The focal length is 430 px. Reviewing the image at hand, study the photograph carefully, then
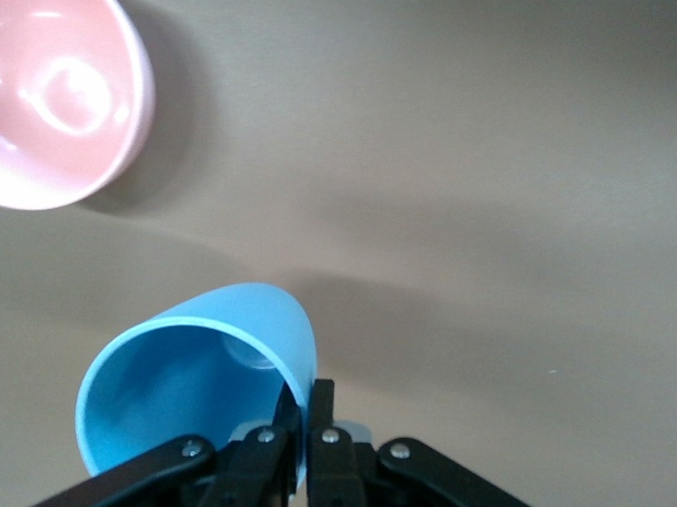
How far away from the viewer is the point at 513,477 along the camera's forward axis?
0.33 meters

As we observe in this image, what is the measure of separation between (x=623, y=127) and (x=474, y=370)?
190mm

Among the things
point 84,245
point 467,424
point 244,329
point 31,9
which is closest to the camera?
point 244,329

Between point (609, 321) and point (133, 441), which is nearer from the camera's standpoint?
point (133, 441)

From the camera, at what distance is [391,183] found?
27.7cm

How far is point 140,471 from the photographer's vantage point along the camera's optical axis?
10.1 centimetres

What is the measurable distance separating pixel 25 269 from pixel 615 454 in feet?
1.50

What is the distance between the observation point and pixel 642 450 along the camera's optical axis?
0.32m

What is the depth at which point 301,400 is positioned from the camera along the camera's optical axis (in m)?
0.14

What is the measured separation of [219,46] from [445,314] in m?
0.23

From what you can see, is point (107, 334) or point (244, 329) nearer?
point (244, 329)

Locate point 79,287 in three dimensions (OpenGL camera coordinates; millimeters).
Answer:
(-184, -24, -300)

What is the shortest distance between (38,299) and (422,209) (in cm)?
27.9

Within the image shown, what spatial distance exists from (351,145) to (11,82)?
208 millimetres

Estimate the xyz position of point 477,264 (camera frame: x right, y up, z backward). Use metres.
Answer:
(0.095, -0.007, -0.289)

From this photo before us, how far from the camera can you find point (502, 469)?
32.9 cm

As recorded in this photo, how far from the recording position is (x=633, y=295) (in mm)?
292

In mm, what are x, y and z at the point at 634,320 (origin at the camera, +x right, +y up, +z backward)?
(210, -47, -297)

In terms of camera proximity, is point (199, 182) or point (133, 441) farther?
point (199, 182)

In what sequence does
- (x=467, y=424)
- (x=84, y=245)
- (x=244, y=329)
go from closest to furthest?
(x=244, y=329) < (x=84, y=245) < (x=467, y=424)

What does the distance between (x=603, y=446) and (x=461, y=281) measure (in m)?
0.18

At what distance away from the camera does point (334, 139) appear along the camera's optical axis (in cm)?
27.1

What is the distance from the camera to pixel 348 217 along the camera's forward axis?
0.28 m
